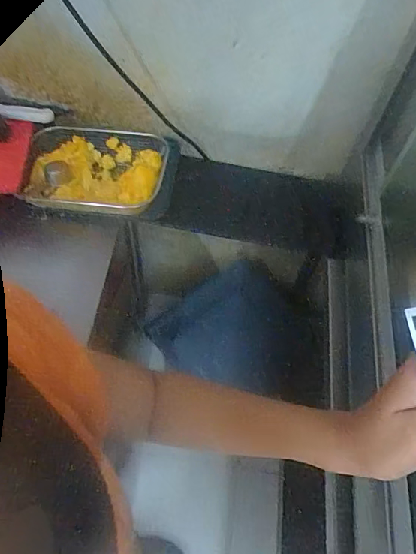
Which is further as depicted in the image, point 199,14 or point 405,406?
point 199,14

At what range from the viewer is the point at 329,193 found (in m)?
0.989

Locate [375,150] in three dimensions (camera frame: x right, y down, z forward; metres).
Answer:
(0.335, -0.253, 0.891)

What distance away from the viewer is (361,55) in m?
0.820

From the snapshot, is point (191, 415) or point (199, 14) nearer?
point (191, 415)

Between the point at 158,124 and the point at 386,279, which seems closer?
the point at 386,279

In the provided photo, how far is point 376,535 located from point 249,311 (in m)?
0.603

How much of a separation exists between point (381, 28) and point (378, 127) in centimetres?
16.8

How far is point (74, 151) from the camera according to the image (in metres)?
0.894

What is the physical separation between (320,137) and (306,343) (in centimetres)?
53.4

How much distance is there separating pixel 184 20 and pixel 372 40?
0.339 meters

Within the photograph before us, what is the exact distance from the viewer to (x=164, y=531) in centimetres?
131.5

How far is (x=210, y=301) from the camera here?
126.7cm

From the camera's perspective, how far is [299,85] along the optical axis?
0.906 m

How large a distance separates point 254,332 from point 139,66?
0.733m

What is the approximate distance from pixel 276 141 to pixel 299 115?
0.229 feet

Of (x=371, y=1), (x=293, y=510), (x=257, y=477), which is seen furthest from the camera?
(x=257, y=477)

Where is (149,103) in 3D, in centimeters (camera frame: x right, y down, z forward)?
(-11.3, -33.2, 85.6)

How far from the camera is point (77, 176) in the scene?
0.878m

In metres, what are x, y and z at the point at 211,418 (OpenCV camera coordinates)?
(0.003, 0.122, 0.386)

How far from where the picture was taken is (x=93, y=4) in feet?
2.541

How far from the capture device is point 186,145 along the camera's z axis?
959 millimetres

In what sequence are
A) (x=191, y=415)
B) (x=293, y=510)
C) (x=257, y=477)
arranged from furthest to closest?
(x=257, y=477) > (x=293, y=510) > (x=191, y=415)
